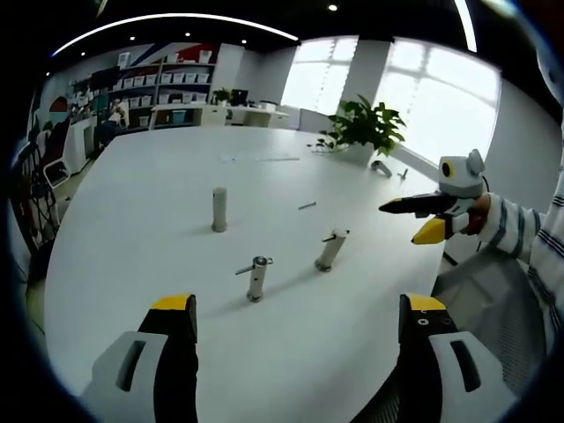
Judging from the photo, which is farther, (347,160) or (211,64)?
(211,64)

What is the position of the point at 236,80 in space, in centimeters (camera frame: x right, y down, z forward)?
(-160.8, -374.1, 399.7)

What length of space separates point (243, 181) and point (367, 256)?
0.31 metres

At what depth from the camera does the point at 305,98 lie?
3271 mm

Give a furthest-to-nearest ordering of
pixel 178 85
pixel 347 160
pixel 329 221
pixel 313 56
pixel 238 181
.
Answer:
pixel 178 85 → pixel 313 56 → pixel 347 160 → pixel 238 181 → pixel 329 221

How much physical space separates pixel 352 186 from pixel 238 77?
533.7cm

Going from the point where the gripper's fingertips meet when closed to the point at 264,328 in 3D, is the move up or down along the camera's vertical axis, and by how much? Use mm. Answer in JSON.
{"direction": "down", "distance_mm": 57}

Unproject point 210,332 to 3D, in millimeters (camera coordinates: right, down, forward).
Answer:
(-83, 115, 144)

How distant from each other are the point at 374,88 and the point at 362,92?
0.21 m

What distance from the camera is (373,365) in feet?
0.47

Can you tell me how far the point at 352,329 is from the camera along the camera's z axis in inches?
7.23

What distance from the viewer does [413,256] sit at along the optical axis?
1.104ft

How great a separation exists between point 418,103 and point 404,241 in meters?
2.50

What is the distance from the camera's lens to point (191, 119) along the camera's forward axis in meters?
3.70

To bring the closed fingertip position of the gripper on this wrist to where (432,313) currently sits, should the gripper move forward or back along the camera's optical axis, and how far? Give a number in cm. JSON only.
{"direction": "back", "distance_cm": 4.6}

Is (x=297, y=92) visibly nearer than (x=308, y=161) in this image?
No

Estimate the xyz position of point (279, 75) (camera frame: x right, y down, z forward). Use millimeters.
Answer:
(-366, -3440, 3624)

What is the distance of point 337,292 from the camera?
0.745 ft

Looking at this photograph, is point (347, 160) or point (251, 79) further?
point (251, 79)

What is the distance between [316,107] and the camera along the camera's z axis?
123.09 inches

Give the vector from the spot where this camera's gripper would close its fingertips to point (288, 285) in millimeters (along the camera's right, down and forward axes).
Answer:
(-11, 28, 104)

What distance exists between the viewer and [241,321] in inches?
6.50

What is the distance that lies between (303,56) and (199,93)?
2.67m

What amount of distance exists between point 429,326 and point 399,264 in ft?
0.91

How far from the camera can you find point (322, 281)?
0.780 feet

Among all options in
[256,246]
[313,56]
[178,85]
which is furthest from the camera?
[178,85]

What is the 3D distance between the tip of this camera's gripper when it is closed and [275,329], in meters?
0.08
